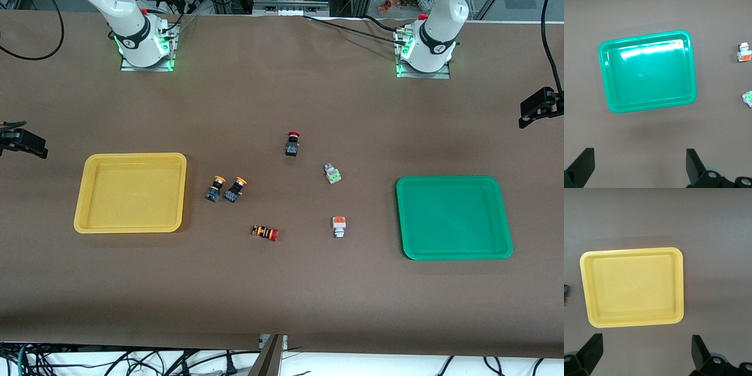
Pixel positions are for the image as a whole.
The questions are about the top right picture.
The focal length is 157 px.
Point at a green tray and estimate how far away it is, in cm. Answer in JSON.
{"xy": [647, 71], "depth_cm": 58.2}
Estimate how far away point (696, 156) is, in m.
0.132
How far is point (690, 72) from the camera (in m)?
0.554
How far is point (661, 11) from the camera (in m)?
0.551
